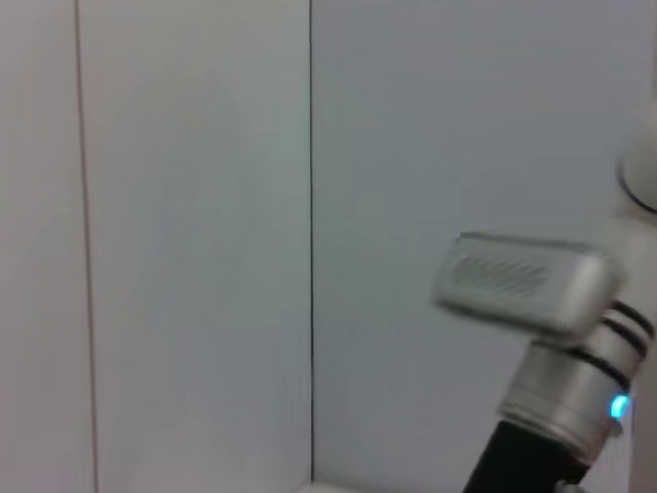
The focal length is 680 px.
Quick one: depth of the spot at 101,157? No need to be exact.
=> 22 in.
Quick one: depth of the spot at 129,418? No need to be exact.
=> 24 in.
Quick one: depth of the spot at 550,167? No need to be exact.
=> 31 in.
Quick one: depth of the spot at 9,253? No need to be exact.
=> 19 in.
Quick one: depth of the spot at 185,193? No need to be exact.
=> 26 in.
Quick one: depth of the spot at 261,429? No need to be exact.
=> 32 in.
